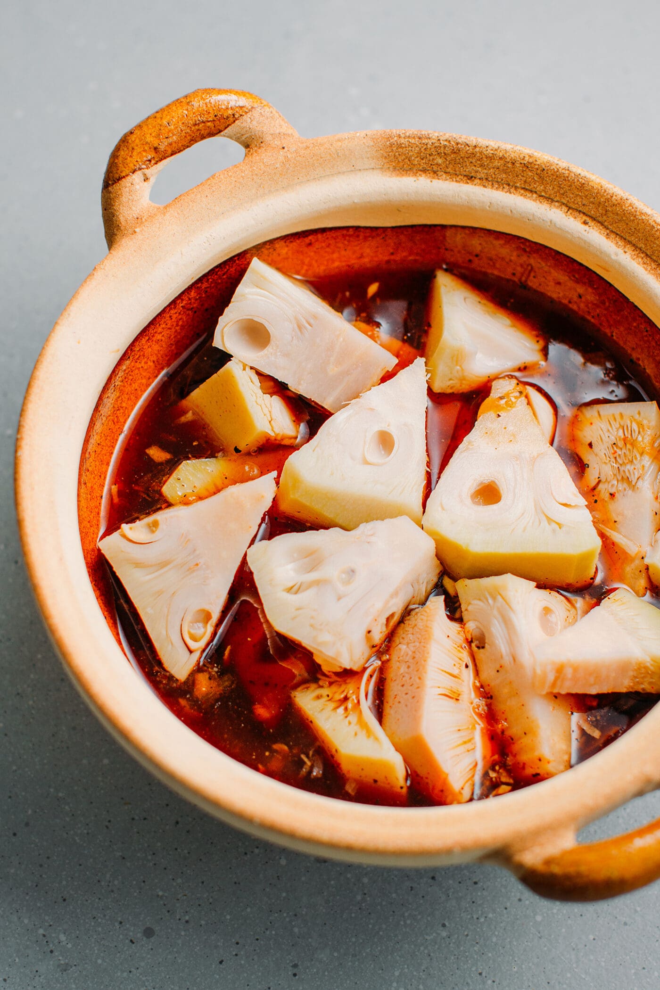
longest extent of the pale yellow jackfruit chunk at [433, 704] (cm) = 5.9
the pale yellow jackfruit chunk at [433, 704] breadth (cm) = 2.7
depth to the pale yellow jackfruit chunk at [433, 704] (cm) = 32.2
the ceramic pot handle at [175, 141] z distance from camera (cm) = 35.0
